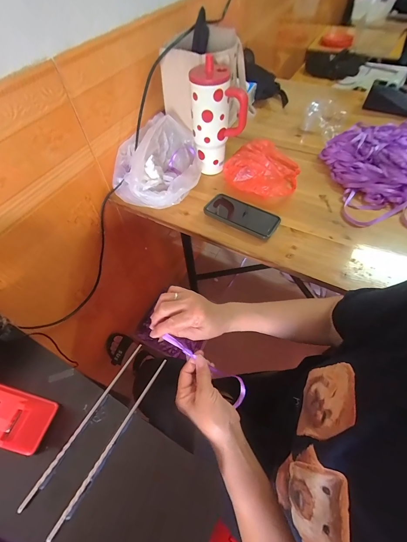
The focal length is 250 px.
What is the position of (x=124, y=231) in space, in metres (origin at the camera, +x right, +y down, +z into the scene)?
(-0.243, -0.123, 0.780)

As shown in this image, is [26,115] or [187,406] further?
[26,115]

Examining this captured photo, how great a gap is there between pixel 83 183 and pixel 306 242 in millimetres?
514

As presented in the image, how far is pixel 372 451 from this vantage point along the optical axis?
216 millimetres

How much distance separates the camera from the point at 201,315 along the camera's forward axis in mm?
377

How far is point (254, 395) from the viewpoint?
556mm

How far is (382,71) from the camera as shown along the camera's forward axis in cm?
144.9

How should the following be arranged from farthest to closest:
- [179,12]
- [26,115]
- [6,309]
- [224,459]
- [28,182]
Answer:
[179,12], [6,309], [28,182], [26,115], [224,459]

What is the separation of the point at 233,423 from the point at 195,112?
23.45 inches

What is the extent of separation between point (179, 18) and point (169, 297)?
27.89 inches

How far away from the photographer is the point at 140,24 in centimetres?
58.9

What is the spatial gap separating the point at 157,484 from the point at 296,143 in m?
0.862

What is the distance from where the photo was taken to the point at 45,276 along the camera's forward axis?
586 mm

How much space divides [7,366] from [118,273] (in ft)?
1.695

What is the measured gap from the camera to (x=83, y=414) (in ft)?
1.148

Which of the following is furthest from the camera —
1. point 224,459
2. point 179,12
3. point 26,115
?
point 179,12

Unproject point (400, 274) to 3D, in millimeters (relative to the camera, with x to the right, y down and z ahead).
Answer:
(365, 6, 468)

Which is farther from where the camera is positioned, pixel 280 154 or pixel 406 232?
pixel 280 154

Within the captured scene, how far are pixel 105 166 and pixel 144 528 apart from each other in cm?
68.0

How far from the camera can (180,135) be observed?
2.201 feet

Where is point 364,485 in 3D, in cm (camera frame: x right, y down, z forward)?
(13.4, 17.9, 21.1)

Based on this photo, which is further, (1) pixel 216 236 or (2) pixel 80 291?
(2) pixel 80 291

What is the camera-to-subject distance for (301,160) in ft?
2.251
